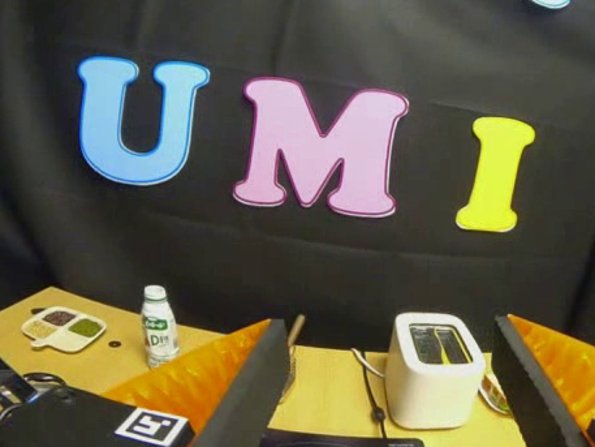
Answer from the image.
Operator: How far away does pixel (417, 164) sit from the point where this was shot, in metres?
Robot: 0.941 meters
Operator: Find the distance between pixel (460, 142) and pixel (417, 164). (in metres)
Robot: 0.124 meters
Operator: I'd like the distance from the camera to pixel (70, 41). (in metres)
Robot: 0.847 meters
